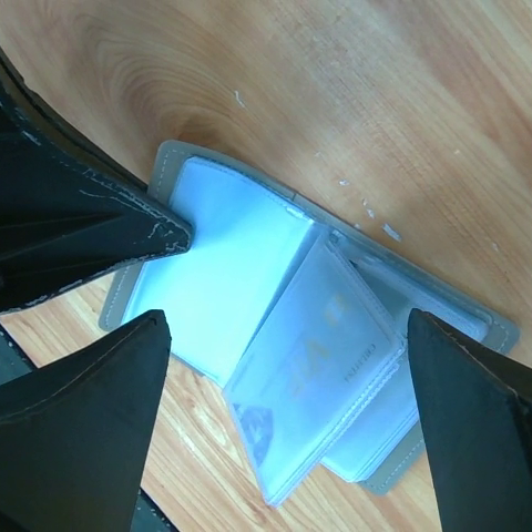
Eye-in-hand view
Query: What's the camera depth reading for the card holder @ x=241, y=283 (cm)? Leave out the unit.
Result: 20.4
Query: Can you see if the card holder @ x=241, y=283 is left of the fingertips? (Y/N)
Result: Y
